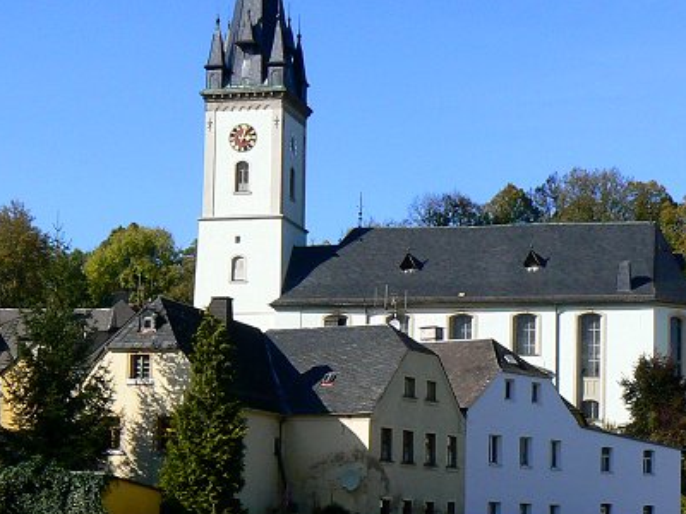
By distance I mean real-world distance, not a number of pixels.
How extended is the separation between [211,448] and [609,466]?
22436mm

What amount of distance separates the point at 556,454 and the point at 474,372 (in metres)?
4.76

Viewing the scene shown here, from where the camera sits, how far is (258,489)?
168ft

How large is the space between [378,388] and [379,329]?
167 inches

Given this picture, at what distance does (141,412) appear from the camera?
52.1 meters

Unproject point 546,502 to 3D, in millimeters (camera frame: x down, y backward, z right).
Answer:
(9689, -60565, 7970)

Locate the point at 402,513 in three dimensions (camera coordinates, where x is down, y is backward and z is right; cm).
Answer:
(904, -5388, 209)

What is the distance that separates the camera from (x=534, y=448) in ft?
200

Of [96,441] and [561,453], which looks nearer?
[96,441]

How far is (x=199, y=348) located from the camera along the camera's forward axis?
157 ft

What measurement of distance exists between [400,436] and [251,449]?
6.16 metres

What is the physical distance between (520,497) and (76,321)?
19223 millimetres

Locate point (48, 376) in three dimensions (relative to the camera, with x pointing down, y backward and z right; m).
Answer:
(3.86, -49.18, -9.55)

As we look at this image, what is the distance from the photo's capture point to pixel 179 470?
4596 centimetres

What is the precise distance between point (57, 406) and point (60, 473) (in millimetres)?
6692

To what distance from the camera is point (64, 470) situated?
43059 millimetres

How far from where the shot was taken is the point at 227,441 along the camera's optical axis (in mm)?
46253

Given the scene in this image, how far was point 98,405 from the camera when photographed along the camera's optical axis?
50.2 m

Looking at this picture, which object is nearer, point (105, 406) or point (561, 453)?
point (105, 406)

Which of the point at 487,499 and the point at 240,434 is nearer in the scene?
the point at 240,434

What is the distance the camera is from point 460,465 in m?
57.7
